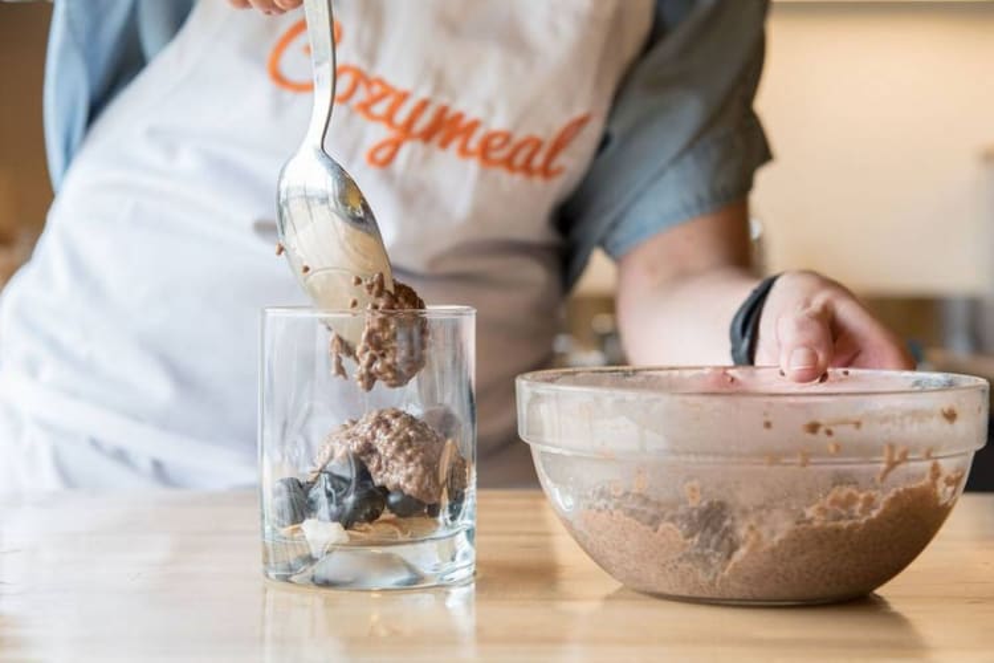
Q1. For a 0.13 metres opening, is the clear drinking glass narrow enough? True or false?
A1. True

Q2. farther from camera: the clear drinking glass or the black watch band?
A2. The black watch band

